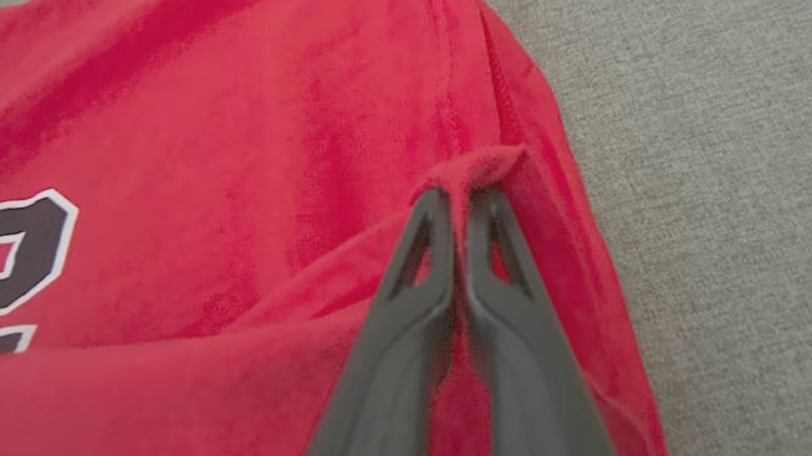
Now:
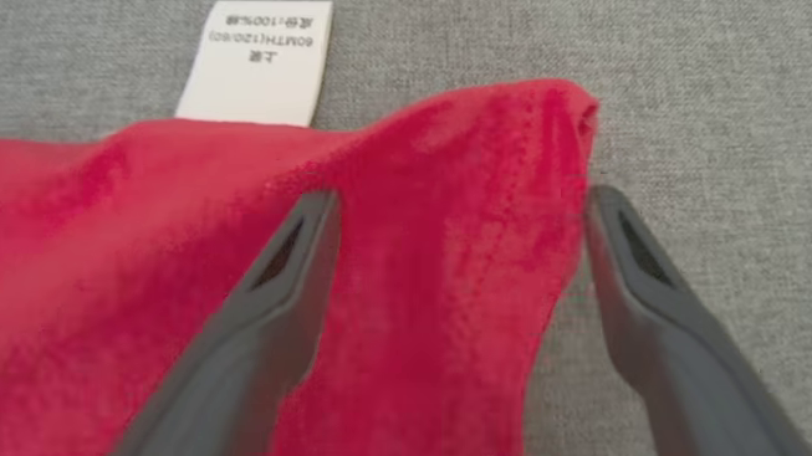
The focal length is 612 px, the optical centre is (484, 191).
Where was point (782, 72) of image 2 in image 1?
out of view
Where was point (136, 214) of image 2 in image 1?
[273, 78]
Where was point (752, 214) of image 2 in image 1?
out of view
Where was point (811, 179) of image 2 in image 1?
out of view
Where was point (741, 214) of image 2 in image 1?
out of view
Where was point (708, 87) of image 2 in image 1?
out of view
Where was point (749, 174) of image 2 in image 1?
out of view
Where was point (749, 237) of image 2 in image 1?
out of view
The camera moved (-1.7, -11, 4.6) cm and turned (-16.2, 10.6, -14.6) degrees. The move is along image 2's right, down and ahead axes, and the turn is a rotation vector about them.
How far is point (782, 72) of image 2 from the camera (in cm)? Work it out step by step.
In image 1: out of view, so can't triangulate
Depth by eye ≈ 14.0 cm
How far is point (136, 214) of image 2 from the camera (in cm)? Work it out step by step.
In image 1: (273, 78)
Lens distortion: small
Without the rotation = (273, 78) rotated by (16.2, -10.6, 14.6) degrees = (171, -214)
Shift in y = -214 - 214 = -428 px
Pixels from centre = -214 - 191 = -405 px
Depth = (focal length · move down - pixels from centre · move ahead) / shift = (612 · (-11) - (-405) · 4.6) / (-428) = (-6732 - (-1863)) / (-428) = -4869 / (-428) = 11.4 cm
